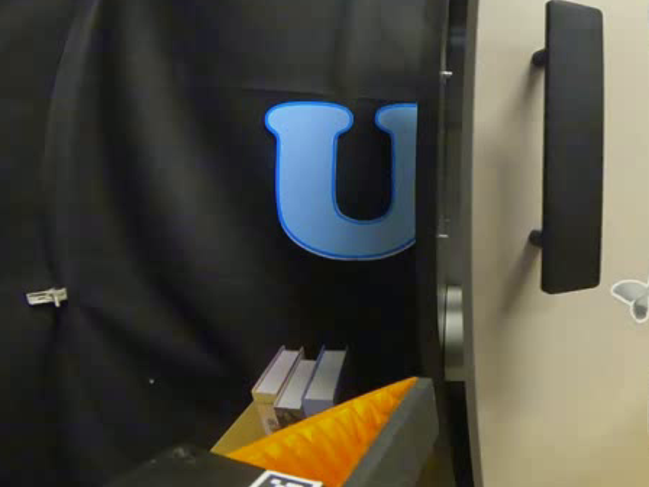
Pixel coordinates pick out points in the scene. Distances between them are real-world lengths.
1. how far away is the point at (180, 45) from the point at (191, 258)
Around 0.439 metres.
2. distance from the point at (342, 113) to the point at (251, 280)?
Around 0.368 metres.
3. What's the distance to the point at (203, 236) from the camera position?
Around 0.850 metres.
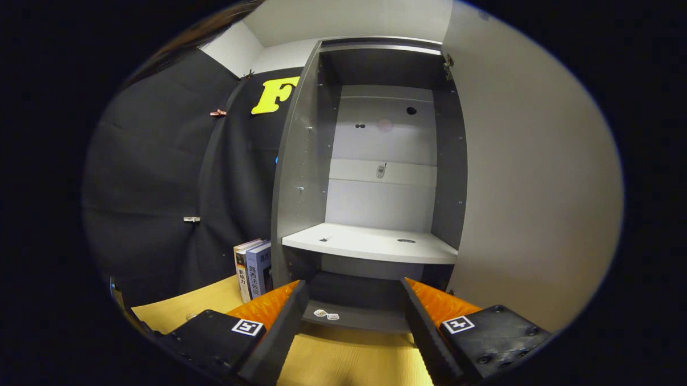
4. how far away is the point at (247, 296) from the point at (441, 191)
Around 0.667 metres.
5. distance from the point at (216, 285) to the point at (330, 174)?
Around 0.618 metres.
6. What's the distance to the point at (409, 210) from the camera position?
Around 0.547 metres.
